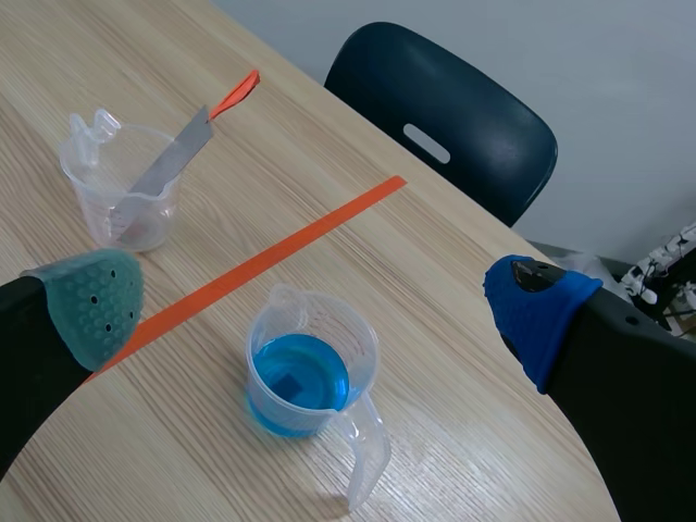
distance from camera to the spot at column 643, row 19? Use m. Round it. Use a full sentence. The range from the camera to the spot at column 643, row 19 is 1.07 m.
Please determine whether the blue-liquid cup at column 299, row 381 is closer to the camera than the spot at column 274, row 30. yes
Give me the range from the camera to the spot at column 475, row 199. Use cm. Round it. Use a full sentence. The spot at column 475, row 199 has a depth from the camera of 74 cm.
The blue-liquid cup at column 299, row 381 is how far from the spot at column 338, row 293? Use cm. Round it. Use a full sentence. A string stretched from the spot at column 338, row 293 to the blue-liquid cup at column 299, row 381 would measure 12 cm.
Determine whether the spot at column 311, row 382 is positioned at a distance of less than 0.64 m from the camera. yes
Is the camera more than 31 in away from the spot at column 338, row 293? no
